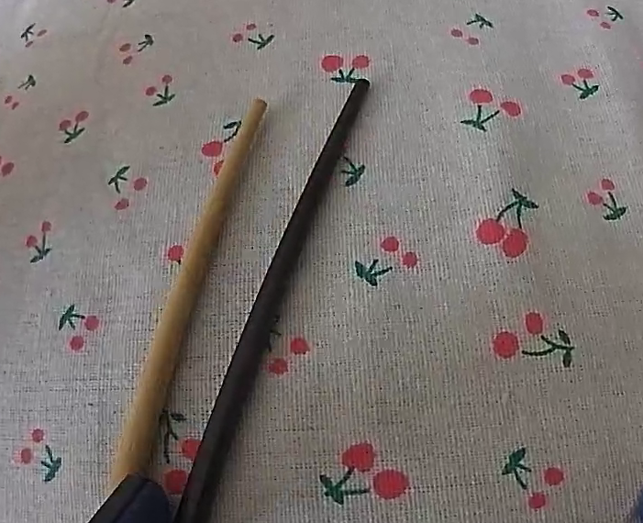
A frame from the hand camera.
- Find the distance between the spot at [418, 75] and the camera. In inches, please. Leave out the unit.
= 5.9
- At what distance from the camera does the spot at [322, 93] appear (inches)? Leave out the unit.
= 6.0
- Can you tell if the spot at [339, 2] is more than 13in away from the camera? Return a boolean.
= false
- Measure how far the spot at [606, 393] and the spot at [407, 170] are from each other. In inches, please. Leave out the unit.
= 2.8
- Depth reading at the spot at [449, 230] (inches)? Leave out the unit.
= 5.1
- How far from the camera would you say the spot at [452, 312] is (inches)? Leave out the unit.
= 4.8
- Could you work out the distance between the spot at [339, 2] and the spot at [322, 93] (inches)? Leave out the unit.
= 1.5
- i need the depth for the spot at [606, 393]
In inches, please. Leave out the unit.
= 4.2
